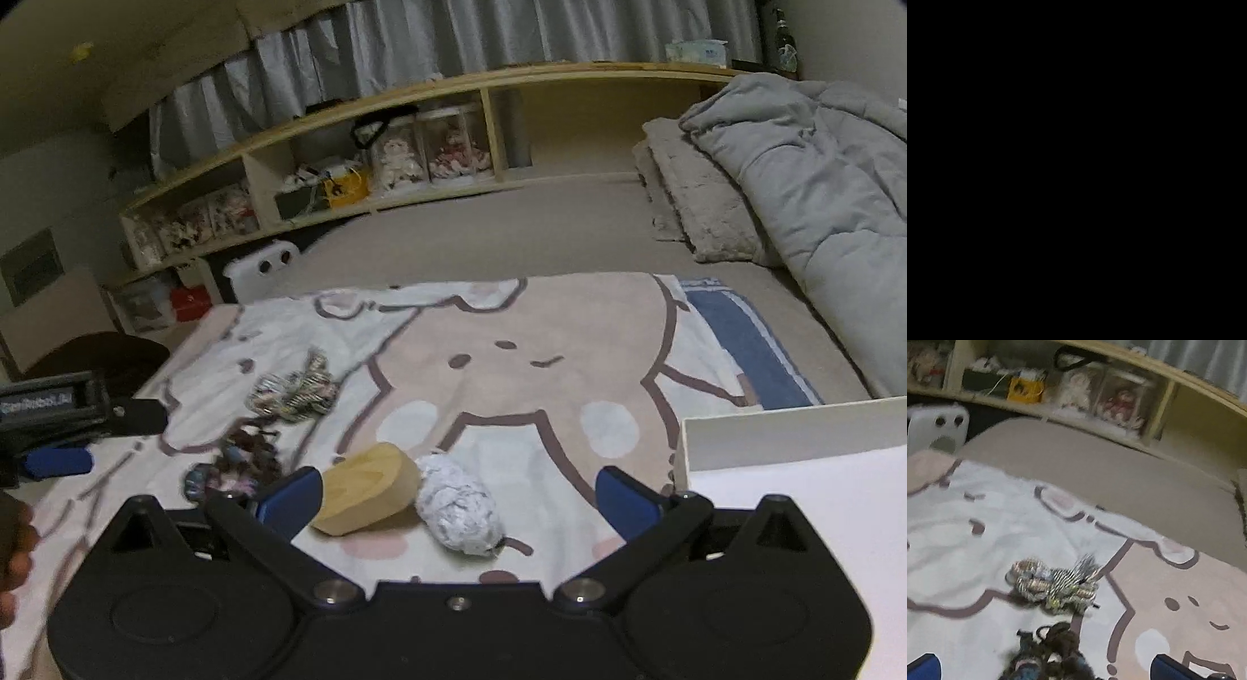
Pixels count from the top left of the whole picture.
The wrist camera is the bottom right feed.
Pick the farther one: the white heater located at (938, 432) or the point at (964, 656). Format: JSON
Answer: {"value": "white heater located at (938, 432)"}
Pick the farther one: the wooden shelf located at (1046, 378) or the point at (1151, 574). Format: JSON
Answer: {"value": "wooden shelf located at (1046, 378)"}
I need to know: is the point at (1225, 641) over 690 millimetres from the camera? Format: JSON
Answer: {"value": false}
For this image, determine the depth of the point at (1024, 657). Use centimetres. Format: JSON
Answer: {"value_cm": 21.1}
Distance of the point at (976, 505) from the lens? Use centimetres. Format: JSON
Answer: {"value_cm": 43.9}
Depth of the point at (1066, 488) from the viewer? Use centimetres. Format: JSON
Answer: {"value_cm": 60.9}
